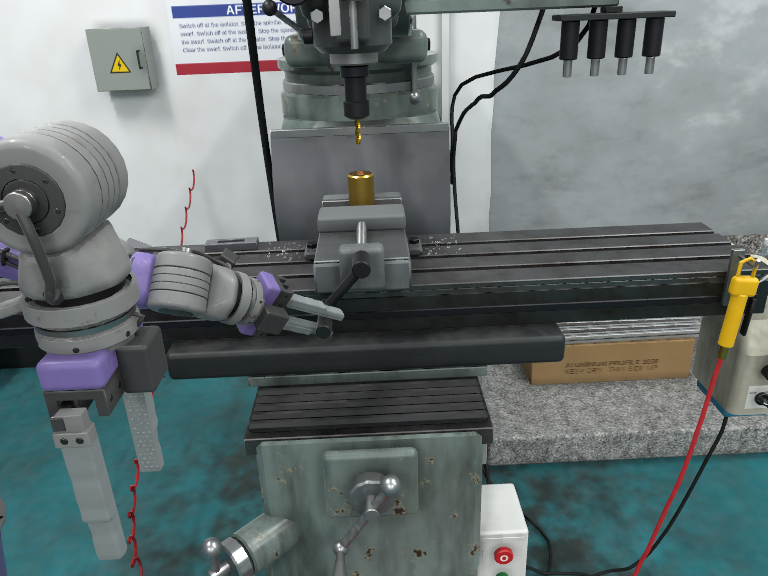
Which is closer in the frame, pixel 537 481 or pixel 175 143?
pixel 537 481

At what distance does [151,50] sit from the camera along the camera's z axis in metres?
2.457

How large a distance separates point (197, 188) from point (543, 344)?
6.608 ft

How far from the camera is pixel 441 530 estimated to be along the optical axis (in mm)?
1014

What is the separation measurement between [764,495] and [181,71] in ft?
8.404

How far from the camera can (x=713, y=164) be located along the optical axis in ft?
8.920

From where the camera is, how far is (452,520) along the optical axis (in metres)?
1.007

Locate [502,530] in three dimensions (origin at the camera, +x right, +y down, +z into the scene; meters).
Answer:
(0.196, 0.402, 1.064)

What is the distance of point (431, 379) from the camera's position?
107.8 centimetres

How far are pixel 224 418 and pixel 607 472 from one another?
145.8 cm

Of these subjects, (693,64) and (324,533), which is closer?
(324,533)

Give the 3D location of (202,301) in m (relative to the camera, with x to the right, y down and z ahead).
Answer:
(-0.218, 0.016, 0.771)

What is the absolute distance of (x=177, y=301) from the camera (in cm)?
74.8

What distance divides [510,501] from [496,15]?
1961 mm

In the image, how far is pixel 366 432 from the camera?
951mm

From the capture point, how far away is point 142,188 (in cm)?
269.3

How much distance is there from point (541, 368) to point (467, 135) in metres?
0.988

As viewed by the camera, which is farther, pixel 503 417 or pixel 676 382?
pixel 676 382

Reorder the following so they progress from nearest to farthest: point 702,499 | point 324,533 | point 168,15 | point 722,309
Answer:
point 324,533 → point 722,309 → point 702,499 → point 168,15

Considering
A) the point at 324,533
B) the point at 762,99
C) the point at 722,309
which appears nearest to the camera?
the point at 324,533

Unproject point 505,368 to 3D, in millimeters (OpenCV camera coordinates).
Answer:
(495, 328, 2616)

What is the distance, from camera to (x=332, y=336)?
1082 millimetres

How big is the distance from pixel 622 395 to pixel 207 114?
1.951 metres
